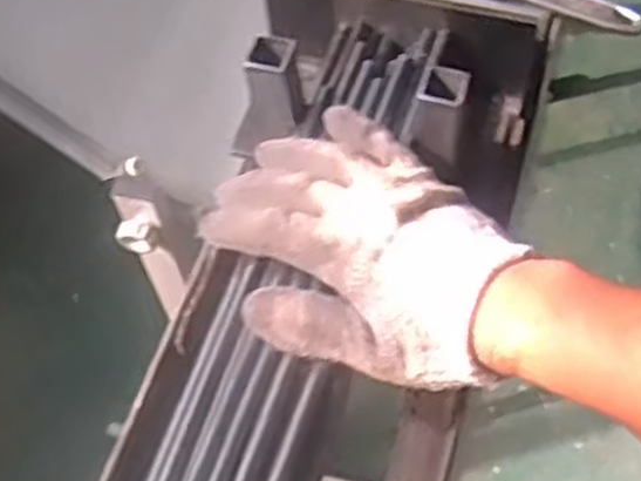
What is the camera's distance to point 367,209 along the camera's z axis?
1.649 ft

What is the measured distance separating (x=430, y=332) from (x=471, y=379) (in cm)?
3.4

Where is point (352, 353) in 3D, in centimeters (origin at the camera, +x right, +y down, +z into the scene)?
(1.6, 5.7, 48.1)

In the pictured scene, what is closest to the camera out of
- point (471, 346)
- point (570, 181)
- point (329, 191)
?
point (471, 346)

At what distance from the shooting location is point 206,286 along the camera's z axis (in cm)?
66.3

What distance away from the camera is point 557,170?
1.74 m

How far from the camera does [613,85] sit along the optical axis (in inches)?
70.92

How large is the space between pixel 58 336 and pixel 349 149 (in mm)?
1390

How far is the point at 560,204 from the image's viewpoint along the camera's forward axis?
5.568 feet

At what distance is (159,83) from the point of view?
38.89 inches

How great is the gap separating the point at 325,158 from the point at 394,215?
60 millimetres

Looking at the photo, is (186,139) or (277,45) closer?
(277,45)

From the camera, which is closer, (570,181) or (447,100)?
(447,100)

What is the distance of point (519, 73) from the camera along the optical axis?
64.6 centimetres

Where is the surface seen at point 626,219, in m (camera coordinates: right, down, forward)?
(0.561, -0.037, 1.685)

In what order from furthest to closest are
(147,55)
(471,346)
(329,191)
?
(147,55) → (329,191) → (471,346)

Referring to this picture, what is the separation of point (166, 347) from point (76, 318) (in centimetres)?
120.7

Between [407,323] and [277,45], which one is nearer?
[407,323]

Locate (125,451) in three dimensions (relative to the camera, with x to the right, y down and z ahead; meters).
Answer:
(-0.123, 0.134, 0.623)

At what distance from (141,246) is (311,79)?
25.6 cm

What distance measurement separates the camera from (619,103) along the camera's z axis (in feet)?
5.93

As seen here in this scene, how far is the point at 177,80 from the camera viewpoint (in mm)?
999

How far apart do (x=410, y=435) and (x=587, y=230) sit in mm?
1126
